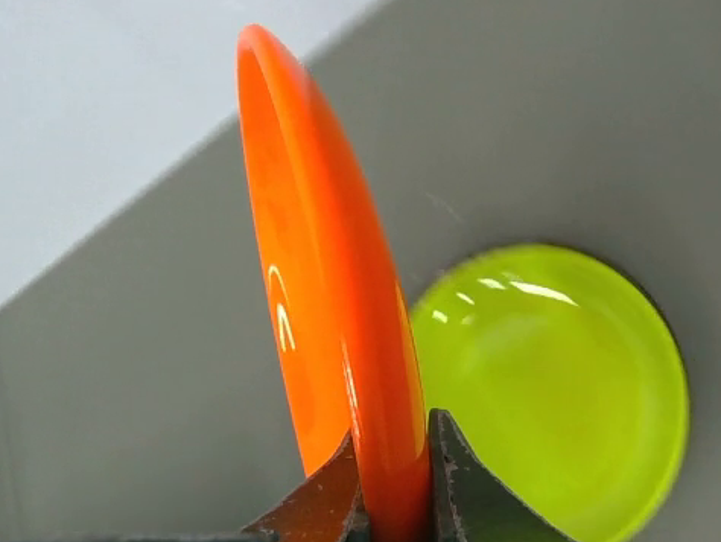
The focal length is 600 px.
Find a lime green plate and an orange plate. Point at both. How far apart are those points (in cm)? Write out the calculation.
Lime green plate: pixel (545, 352), depth ≈ 29.5 cm
Orange plate: pixel (339, 320), depth ≈ 9.1 cm
Difference in the image plane ≈ 7.3 cm
Depth difference = 29.5 - 9.1 = 20.4 cm
Straight-line distance = √(difference in the image plane² + depth difference²) = √(7.3² + 20.4²) = 21.7 cm
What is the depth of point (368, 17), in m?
0.390
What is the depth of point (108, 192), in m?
0.489
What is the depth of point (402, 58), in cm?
37.2
